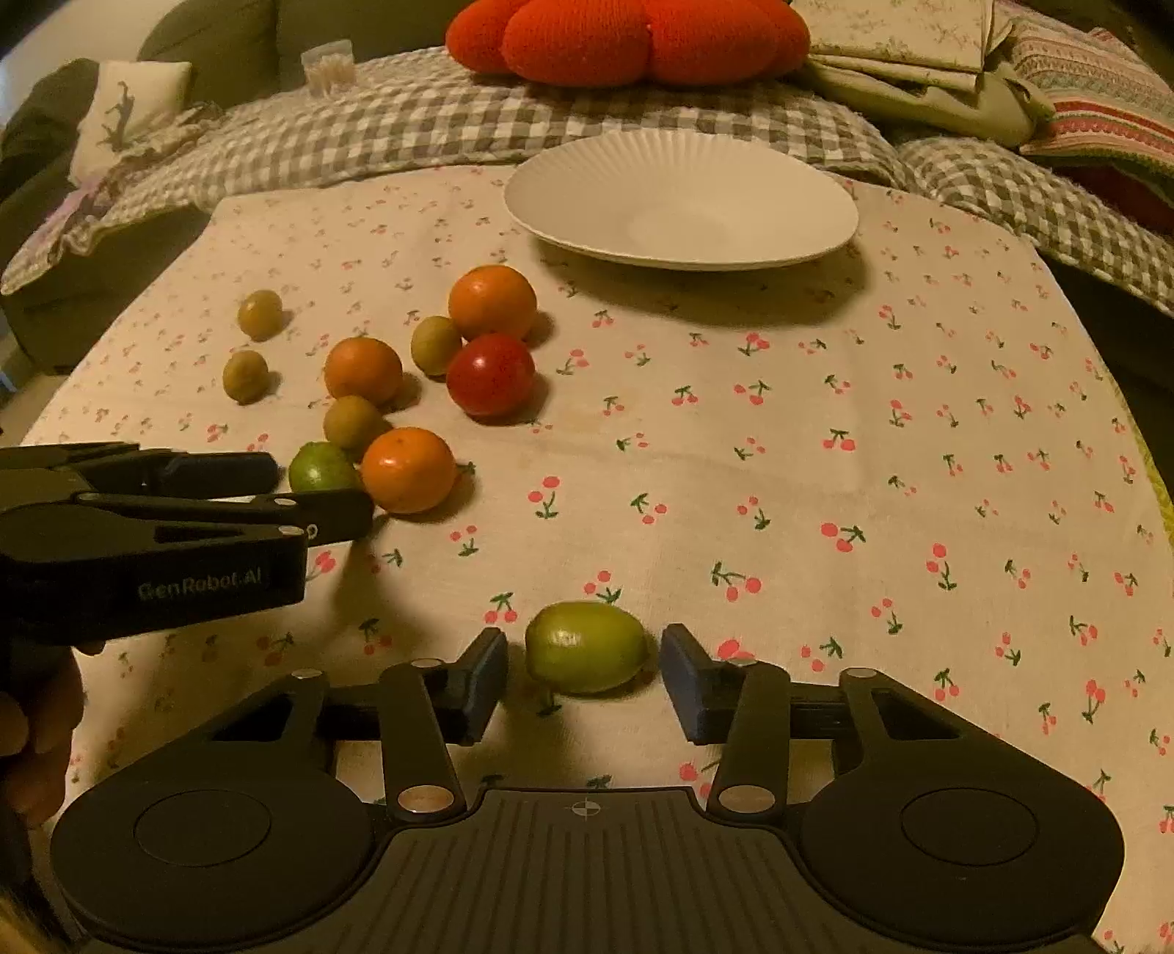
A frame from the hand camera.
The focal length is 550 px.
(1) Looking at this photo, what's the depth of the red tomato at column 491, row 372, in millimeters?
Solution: About 210 mm
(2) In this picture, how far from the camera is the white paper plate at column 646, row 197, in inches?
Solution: About 12.8 in
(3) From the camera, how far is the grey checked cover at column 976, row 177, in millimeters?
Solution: About 316 mm
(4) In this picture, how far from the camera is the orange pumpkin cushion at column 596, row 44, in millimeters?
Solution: About 315 mm
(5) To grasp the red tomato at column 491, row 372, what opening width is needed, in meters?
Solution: About 0.036 m
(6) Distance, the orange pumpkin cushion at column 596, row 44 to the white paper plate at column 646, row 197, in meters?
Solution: About 0.158 m
